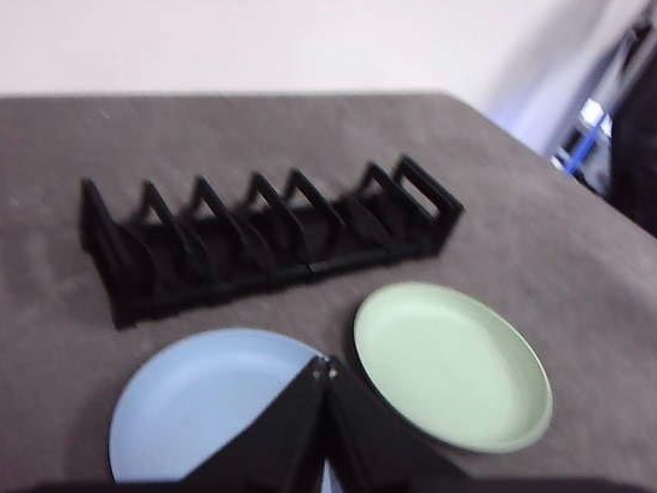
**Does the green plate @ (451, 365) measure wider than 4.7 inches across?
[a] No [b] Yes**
[b] Yes

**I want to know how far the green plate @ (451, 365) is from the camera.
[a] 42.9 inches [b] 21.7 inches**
[b] 21.7 inches

